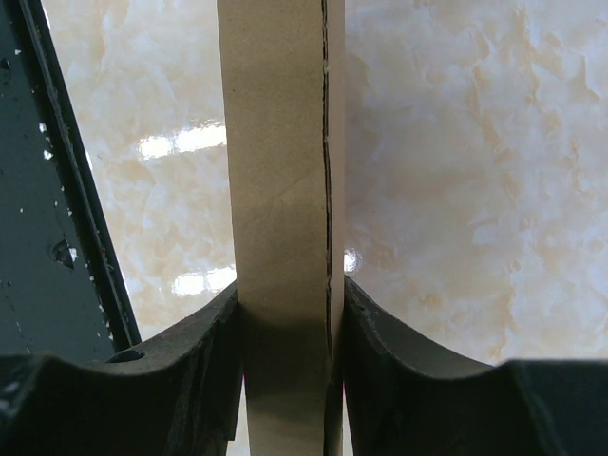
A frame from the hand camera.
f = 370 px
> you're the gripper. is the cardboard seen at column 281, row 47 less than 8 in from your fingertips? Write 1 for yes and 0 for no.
1
